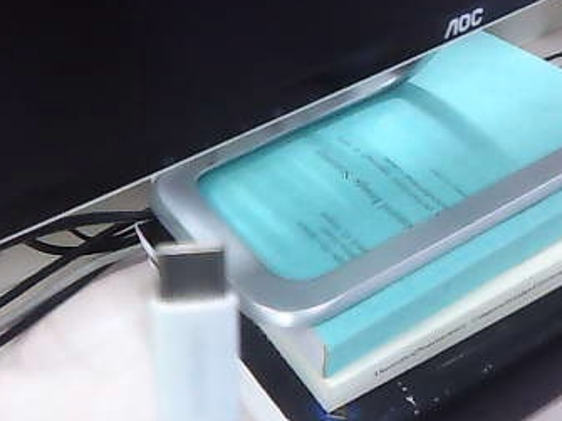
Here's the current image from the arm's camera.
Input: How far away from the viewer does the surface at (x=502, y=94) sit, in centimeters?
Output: Approximately 47.6 cm.
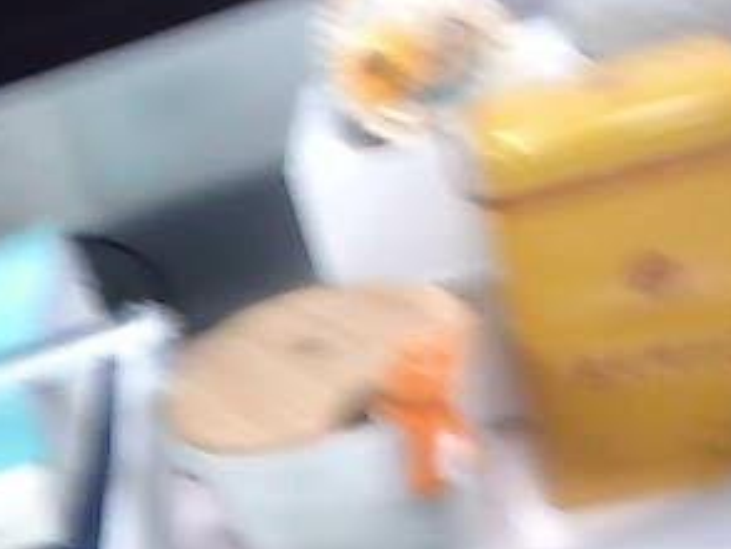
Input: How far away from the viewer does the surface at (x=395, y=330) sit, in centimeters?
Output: Approximately 36.5 cm.
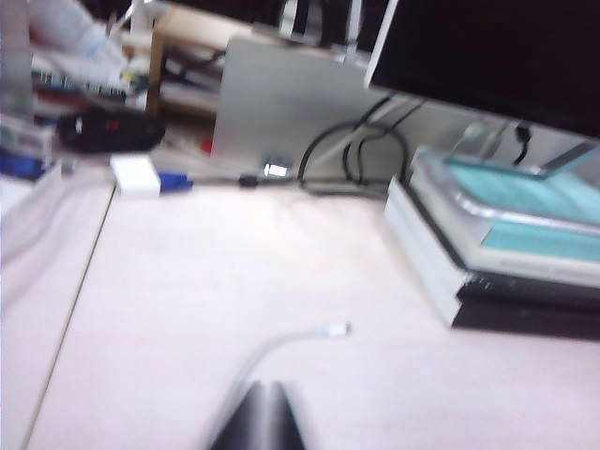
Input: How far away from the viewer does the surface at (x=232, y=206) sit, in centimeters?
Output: Approximately 48.2 cm.
